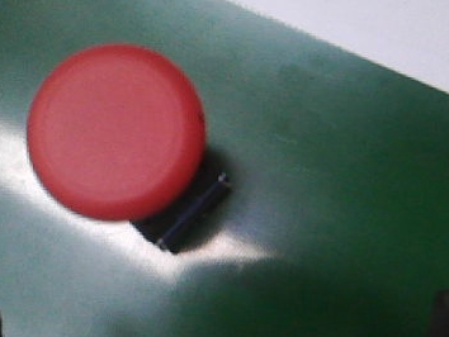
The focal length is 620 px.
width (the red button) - 3.6 cm
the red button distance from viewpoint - 12.5 cm
